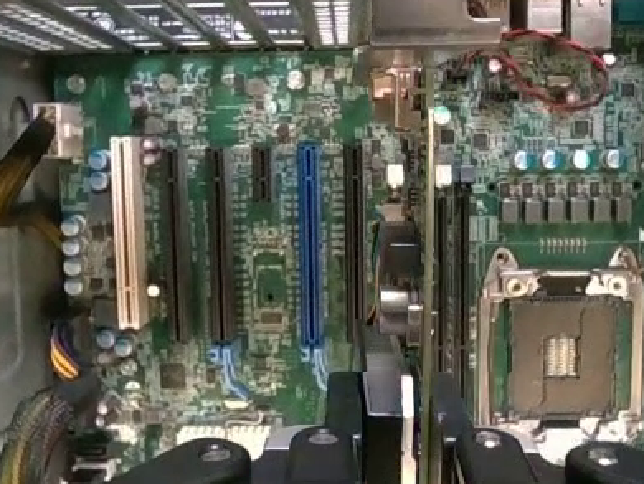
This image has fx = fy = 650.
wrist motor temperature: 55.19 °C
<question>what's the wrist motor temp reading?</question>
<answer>55.19 °C</answer>
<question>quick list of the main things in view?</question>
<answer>Circuit board, expansion slots, CPU socket, cables, capacitors, gripper</answer>
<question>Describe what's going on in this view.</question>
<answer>The camera looks down into an open computer case with a green circuit board covered in slots and small components. A black gripper reaches in from the bottom edge, around a board standing on edge near the middle. Some cables run along the left side.</answer>
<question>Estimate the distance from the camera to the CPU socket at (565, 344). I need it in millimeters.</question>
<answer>Its depth is about 299 millimetres.</answer>
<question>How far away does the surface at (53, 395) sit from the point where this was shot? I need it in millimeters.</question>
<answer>Roughly 242 millimetres.</answer>
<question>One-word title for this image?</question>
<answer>Motherboard</answer>
